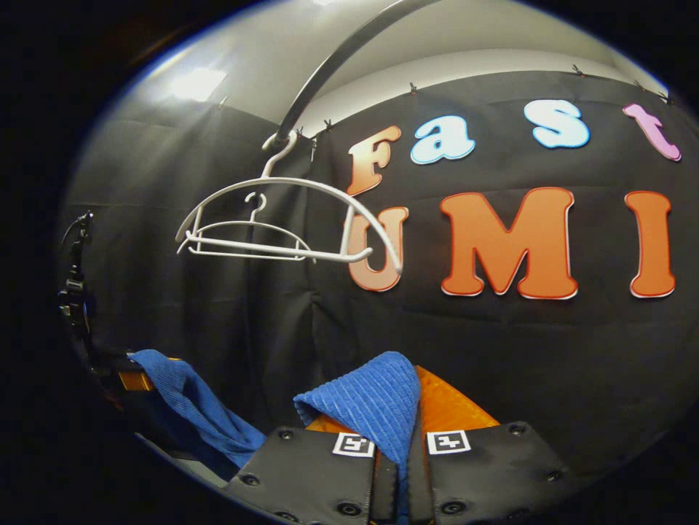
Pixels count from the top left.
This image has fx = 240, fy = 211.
- The surface at (497, 117) is how far from the camera?
- 20.3 in.
- How far is the surface at (507, 119) from me, looking through this camera?
- 19.3 in.
- What is the depth value of the surface at (345, 131)?
- 45.7 in.
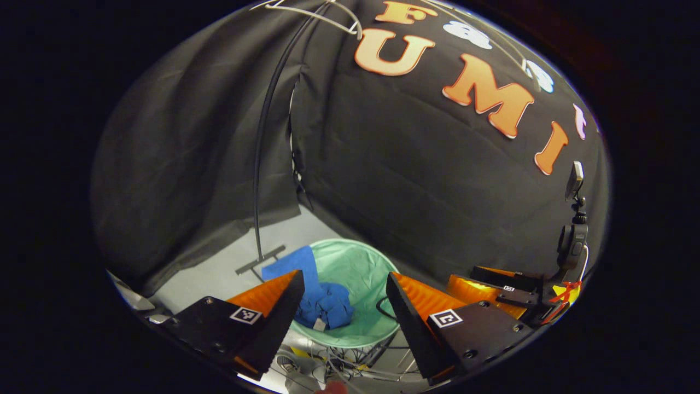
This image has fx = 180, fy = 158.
- The surface at (266, 261) is how far from the camera?
- 29.5 in.
- How far is the surface at (435, 258) from me, looking through this camera?
- 34.1 in.
- What is the depth value of the surface at (243, 247)?
- 29.7 in.
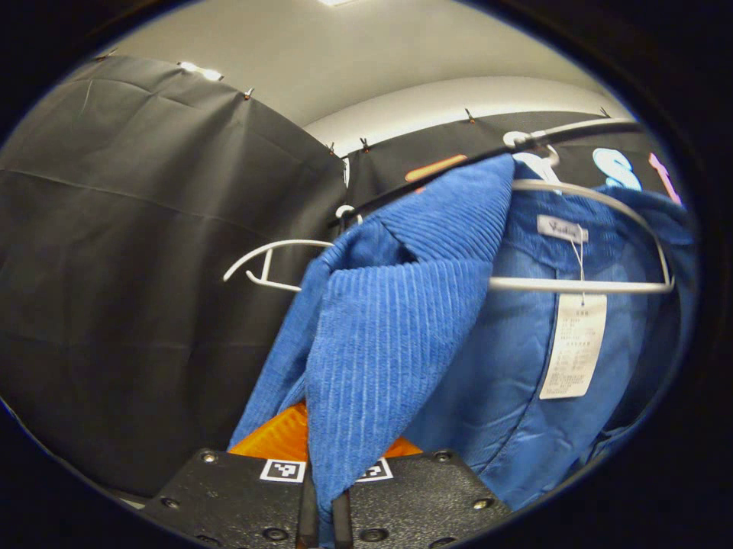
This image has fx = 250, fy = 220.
- The surface at (240, 243) is how far from the camera?
- 24.0 in.
- How far is the surface at (360, 102) from me, looking through this camera?
- 80.0 in.
- What is the depth value of the surface at (410, 158)?
- 36.1 in.
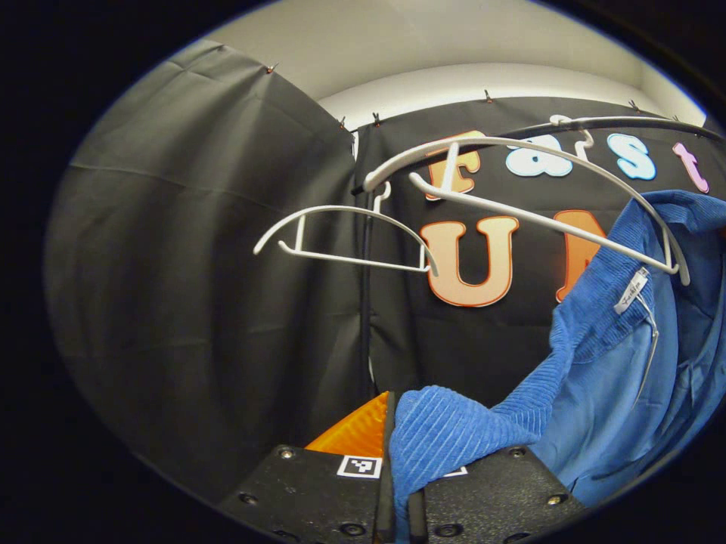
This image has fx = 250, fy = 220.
- The surface at (394, 377) is how far from the camera?
- 33.0 in.
- How far is the surface at (223, 240) from me, looking through this camera?
- 19.9 in.
- What is the depth value of the surface at (391, 146)?
- 36.5 in.
